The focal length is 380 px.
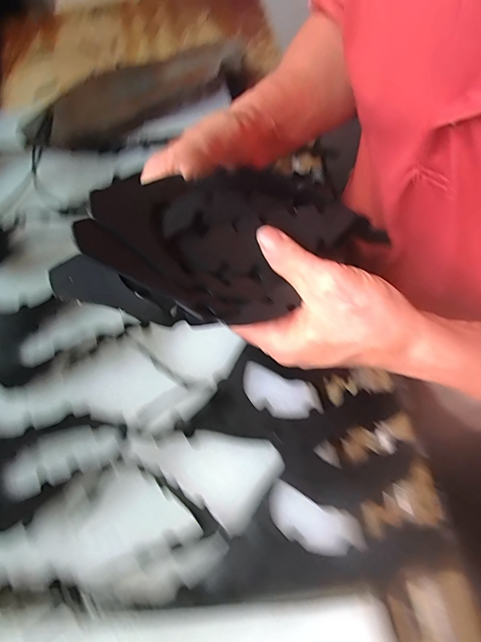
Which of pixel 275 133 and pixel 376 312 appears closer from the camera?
pixel 376 312

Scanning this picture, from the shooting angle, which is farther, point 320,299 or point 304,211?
point 304,211

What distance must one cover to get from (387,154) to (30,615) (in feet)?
1.43

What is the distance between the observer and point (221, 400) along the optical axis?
1.172ft

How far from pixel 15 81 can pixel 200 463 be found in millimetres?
587

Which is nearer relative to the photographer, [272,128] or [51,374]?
[272,128]

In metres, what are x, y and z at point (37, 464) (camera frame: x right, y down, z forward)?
(-0.177, 0.125, 0.333)

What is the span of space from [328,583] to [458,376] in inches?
7.81

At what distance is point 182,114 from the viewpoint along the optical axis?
1.580 feet

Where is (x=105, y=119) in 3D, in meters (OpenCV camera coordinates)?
(-0.167, -0.249, 0.471)

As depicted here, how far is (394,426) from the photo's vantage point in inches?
13.85

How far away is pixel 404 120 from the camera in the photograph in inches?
9.63

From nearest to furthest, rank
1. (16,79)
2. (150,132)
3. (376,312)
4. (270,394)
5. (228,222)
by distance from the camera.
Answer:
(376,312), (228,222), (270,394), (150,132), (16,79)

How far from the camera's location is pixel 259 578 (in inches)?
11.80

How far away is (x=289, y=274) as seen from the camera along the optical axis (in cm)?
24.4

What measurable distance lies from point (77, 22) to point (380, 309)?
699 mm

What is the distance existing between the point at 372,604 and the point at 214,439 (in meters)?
0.18

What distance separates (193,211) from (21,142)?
372 millimetres

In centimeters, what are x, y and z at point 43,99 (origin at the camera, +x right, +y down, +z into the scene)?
(-27.5, -30.9, 53.2)

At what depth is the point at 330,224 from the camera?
27.2 centimetres

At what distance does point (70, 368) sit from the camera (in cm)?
36.3

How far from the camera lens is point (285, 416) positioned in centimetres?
34.9

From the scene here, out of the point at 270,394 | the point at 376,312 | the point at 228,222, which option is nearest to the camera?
the point at 376,312
